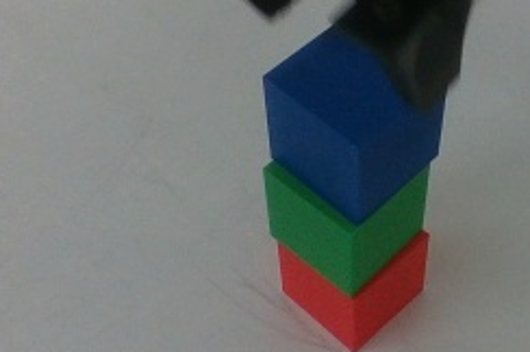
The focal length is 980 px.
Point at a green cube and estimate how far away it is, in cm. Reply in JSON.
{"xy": [344, 248], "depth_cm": 40.6}
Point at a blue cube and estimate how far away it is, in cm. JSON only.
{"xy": [352, 140], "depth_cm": 35.4}
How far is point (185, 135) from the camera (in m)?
0.533
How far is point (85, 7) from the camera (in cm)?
57.9
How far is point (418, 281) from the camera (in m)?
0.477
